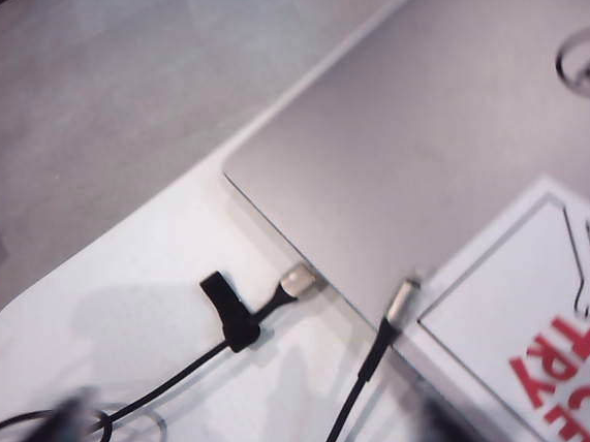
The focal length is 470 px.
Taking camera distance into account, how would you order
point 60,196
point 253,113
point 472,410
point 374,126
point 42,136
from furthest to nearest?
point 42,136
point 60,196
point 253,113
point 374,126
point 472,410

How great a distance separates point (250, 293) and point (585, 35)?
0.207 metres

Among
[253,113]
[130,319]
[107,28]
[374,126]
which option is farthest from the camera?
[107,28]

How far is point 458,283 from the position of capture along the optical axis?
19.4 cm

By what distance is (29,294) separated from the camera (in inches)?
11.69

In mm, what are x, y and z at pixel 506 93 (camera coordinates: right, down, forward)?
(101, -61, 225)

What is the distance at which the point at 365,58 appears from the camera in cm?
26.3

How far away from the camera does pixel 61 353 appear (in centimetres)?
26.9

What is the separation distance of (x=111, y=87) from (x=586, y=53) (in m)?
1.481

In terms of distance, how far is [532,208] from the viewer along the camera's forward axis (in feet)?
0.648

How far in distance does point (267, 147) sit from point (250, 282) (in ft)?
0.245

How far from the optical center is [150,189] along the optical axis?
4.057 ft

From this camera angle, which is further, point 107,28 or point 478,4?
point 107,28

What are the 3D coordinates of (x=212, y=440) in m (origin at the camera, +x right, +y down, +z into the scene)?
(-0.038, 0.102, 0.218)

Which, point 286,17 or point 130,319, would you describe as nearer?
point 130,319

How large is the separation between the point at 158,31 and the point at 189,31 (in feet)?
0.408

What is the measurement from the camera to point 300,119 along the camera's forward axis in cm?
25.9

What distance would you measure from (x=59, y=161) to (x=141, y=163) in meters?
0.307

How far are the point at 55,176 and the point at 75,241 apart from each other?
26.4 cm

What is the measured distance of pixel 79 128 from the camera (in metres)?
1.440

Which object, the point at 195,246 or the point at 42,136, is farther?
the point at 42,136

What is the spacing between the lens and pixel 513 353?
176 mm

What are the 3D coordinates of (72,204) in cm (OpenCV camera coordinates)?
(-61.9, -4.5, 130.8)
